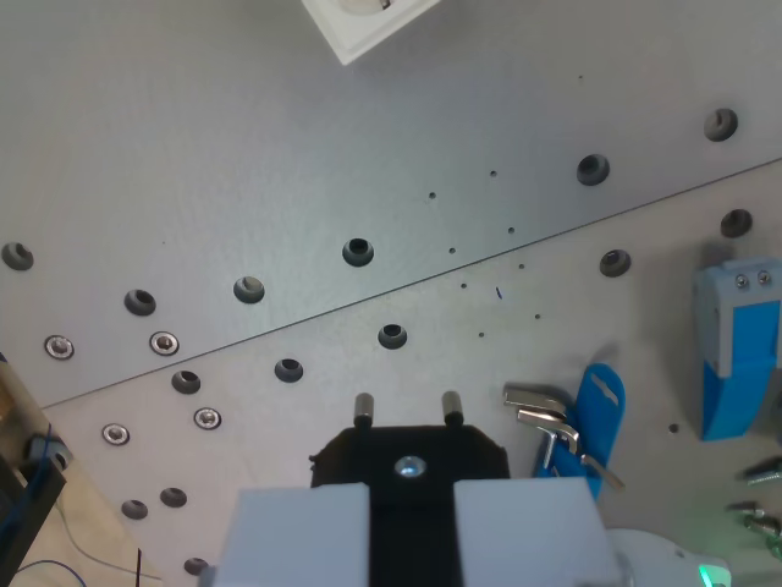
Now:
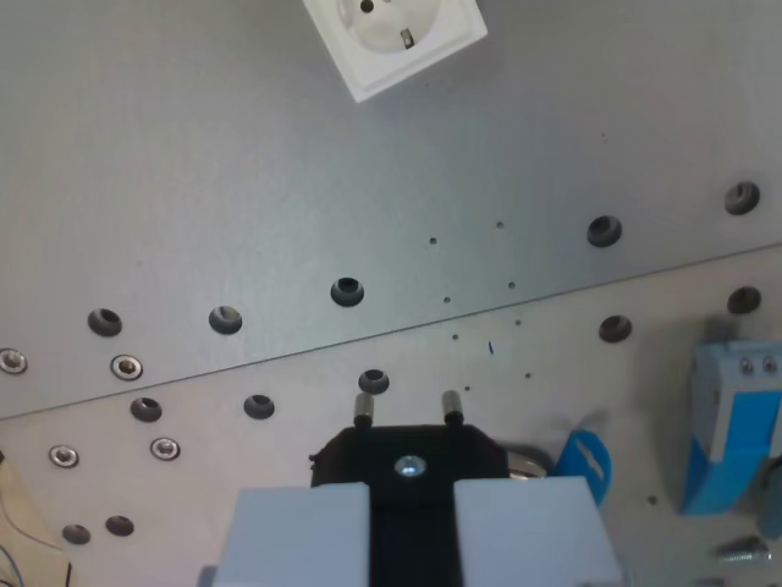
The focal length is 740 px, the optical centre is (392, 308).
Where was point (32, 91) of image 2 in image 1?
[54, 93]
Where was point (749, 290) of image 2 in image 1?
[740, 213]
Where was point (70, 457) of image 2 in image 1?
[121, 435]
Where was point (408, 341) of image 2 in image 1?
[420, 294]
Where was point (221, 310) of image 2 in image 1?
[244, 280]
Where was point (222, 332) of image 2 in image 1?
[247, 301]
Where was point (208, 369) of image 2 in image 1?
[238, 339]
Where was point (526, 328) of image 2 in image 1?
[529, 271]
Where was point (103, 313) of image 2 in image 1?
[137, 295]
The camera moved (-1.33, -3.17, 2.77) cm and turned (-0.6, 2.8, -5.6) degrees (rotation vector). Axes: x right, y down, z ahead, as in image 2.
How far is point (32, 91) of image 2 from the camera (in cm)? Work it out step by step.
In image 1: (54, 93)
Lens distortion: small
Without the rotation = (54, 93) rotated by (0.6, -2.8, 5.6) degrees = (32, 45)
Parallax in y = 45 - 91 = -46 px
Pixels from centre = 45 - 308 = -263 px
Depth = (focal length × move down - pixels from centre × move ahead) / parallax = (740 × (-3.17) - (-263) × 2.77) / (-46) = (-2345.8 - (-728.51)) / (-46) = -1617.29 / (-46) = 35.2 cm
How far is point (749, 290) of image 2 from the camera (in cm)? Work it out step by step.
In image 1: (740, 213)
Lens distortion: small
Without the rotation = (740, 213) rotated by (0.6, -2.8, 5.6) degrees = (705, 239)
Parallax in y = 239 - 290 = -51 px
Pixels from centre = 239 - 308 = -69 px
Depth = (focal length × move down - pixels from centre × move ahead) / parallax = (740 × (-3.17) - (-69) × 2.77) / (-51) = (-2345.8 - (-191.13)) / (-51) = -2154.67 / (-51) = 42.2 cm
